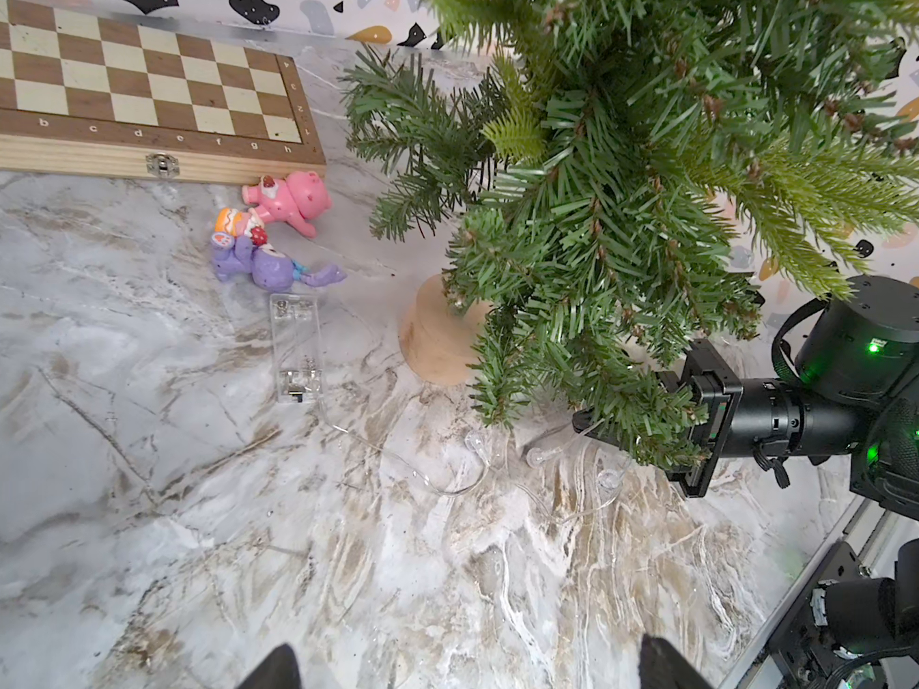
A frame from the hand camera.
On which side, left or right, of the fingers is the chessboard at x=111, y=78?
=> Left
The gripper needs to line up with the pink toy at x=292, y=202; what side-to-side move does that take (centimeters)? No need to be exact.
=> 15 cm left
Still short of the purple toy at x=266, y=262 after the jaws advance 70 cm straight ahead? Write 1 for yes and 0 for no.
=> 0
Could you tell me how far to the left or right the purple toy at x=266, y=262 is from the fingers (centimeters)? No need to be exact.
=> 15 cm left
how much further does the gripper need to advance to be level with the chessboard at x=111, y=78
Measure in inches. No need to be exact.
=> 13 in
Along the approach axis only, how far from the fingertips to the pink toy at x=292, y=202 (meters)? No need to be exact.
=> 0.34 m
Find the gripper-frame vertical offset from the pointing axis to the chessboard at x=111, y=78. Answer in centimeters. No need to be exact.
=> 14 cm up
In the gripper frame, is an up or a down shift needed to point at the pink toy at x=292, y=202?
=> Up
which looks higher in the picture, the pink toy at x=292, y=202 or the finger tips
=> The pink toy at x=292, y=202
